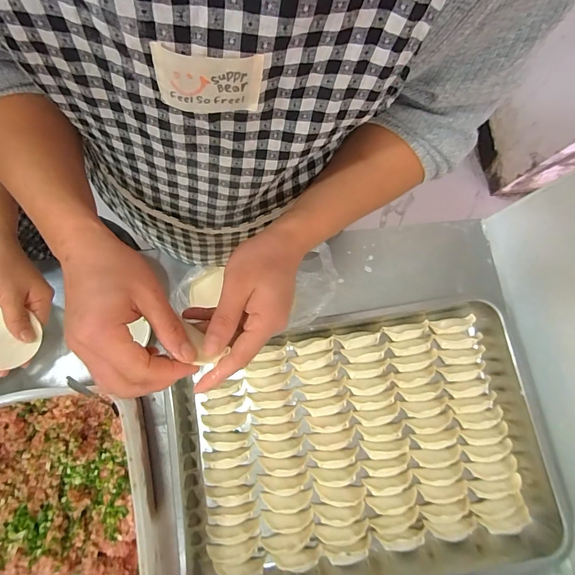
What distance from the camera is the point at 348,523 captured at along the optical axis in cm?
47.9

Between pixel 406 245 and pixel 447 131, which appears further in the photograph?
pixel 406 245

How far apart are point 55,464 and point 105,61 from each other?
472 mm

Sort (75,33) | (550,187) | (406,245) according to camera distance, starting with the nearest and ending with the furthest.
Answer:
(75,33), (550,187), (406,245)

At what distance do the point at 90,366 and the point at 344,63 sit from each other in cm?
26.8

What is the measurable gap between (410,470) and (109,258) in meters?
0.486

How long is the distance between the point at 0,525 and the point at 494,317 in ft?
2.334

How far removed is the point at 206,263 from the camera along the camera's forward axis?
45.7 cm

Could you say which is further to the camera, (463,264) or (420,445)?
(463,264)

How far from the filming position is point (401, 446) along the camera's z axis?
51.2 cm

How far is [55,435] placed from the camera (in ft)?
1.370

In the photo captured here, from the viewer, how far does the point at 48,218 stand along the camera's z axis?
24.7 cm

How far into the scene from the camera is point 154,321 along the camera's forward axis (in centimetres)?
25.6

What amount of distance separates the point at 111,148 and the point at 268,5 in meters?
0.182

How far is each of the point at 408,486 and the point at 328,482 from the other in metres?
0.111

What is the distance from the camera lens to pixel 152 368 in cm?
24.5

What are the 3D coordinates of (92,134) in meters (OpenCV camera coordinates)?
(-0.167, -0.130, 0.275)

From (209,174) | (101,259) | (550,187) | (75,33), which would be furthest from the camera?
(550,187)

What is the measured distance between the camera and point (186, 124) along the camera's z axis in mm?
237

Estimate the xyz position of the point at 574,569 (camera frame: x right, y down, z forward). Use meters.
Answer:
(0.382, 0.378, 0.522)

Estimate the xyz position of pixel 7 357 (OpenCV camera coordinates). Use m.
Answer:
(-0.307, 0.076, 0.355)

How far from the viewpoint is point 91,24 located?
0.575ft

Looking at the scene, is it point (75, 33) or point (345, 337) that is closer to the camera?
point (75, 33)
